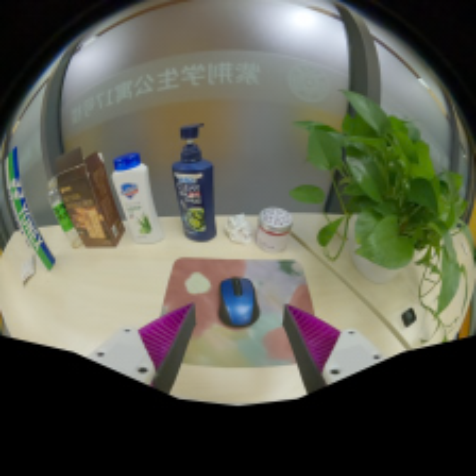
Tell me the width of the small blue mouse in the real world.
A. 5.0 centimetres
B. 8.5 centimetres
A

